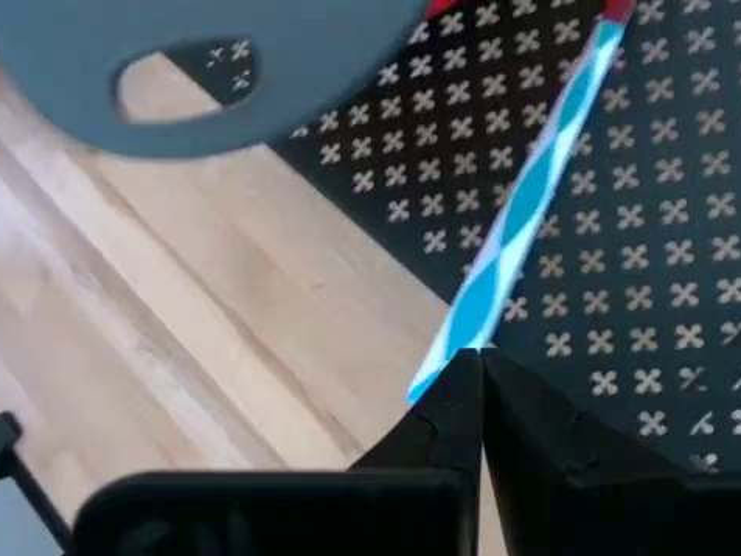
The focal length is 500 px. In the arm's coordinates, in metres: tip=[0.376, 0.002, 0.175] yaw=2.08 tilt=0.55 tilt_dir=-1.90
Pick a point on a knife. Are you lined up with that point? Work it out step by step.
Knife: pixel (527, 210)
Going straight down, the gripper lands at: (517, 350)
Offset right in the picture ≈ 0.004 m
Offset up in the picture ≈ 0.041 m
Picture right, in the arm's axes = (cos(yaw), sin(yaw)) = (cos(2.08), sin(2.08)) = (-0.487, 0.873)
Picture up, in the arm's axes = (-sin(yaw), cos(yaw)) = (-0.873, -0.487)
Move = offset right · picture right + offset up · picture up = 0.004 · (-0.487, 0.873) + 0.041 · (-0.873, -0.487) = (-0.038, -0.016) m
New position = tip + move = (0.376, 0.002) + (-0.038, -0.016) = (0.338, -0.014) m
Length of the move = √((-0.038)² + (-0.016)²) = 0.041 m
Lined up (within 0.02 m)? 0.041 ≥ 0.02, so no
